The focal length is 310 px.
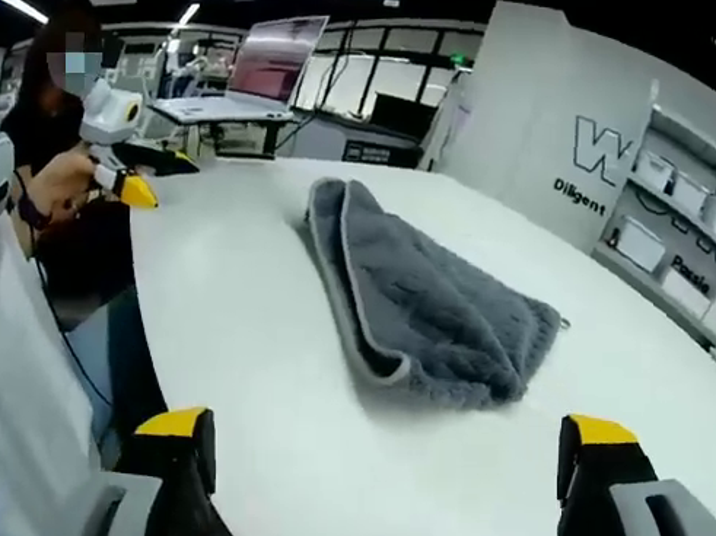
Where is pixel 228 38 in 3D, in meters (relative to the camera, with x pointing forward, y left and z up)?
(4.506, 2.690, 4.588)

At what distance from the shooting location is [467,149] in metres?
2.700

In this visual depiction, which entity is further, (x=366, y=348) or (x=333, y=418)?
(x=366, y=348)

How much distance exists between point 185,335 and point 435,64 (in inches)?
173.92

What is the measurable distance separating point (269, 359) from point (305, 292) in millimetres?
100

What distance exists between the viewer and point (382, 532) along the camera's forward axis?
128 mm

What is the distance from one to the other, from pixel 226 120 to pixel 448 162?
8.866 ft

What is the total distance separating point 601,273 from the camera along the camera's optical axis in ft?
2.515

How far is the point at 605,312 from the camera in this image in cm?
49.7

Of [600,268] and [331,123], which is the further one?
[331,123]

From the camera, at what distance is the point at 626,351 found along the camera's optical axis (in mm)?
373

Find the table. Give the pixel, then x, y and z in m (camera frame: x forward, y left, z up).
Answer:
(247, 351), at (0.226, 0.088, -0.065)

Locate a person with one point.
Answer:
[48,160]

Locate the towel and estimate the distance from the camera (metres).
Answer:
[413,300], 0.294 metres

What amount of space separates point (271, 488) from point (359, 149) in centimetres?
254.6

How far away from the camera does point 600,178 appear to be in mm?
1947

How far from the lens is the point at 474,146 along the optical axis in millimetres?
2647

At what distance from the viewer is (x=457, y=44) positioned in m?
3.110

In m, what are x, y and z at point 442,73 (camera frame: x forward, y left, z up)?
(3.387, -1.064, 2.590)
